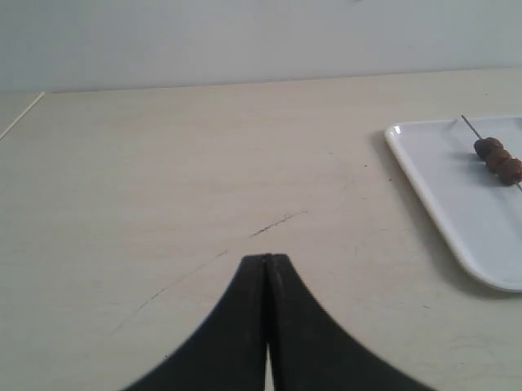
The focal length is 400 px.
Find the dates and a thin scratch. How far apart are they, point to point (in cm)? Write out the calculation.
Dates: at (497, 160), depth ≈ 42.3 cm
Thin scratch: at (277, 222), depth ≈ 38.9 cm
Difference across the image ≈ 23.9 cm
Depth difference = 42.3 - 38.9 = 3.4 cm
Distance = sqrt(difference across the image^2 + depth difference^2) = sqrt(23.9^2 + 3.4^2) = 24.1 cm
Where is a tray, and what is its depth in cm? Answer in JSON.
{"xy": [432, 187], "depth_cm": 41.9}
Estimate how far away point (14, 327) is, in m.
0.308
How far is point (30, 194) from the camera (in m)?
0.442
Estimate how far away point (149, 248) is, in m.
0.368
